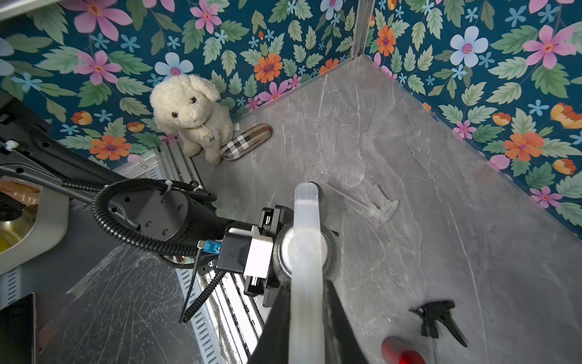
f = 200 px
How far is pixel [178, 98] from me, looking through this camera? 45.9 centimetres
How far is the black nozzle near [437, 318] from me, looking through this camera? 42.3 centimetres
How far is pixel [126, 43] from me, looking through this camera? 43.2 centimetres
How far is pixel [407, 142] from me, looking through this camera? 61.5 centimetres
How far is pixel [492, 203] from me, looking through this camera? 52.6 centimetres
